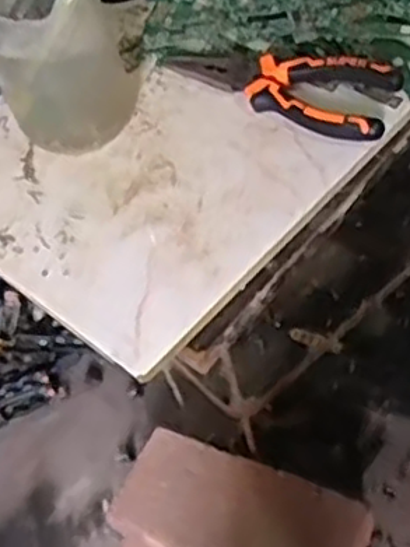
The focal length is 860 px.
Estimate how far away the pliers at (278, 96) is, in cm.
56.1
